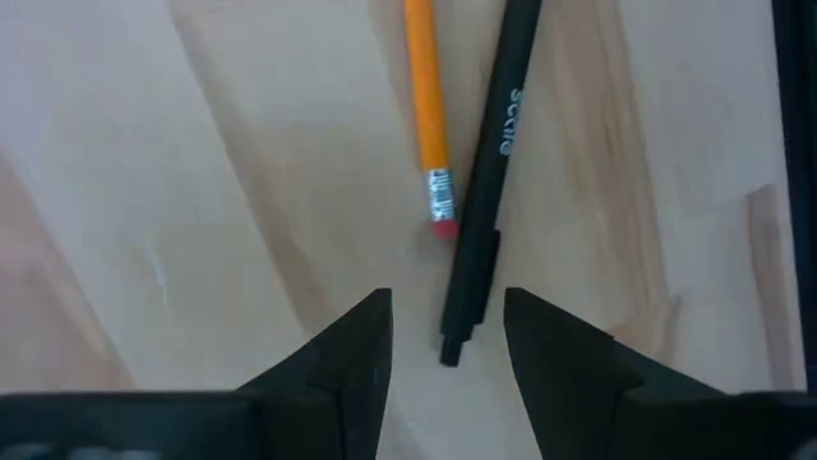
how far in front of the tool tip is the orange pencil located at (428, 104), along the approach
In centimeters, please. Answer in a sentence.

Looking down the gripper's axis, the fingertips are behind the orange pencil located at (428, 104) by 2.1 centimeters.

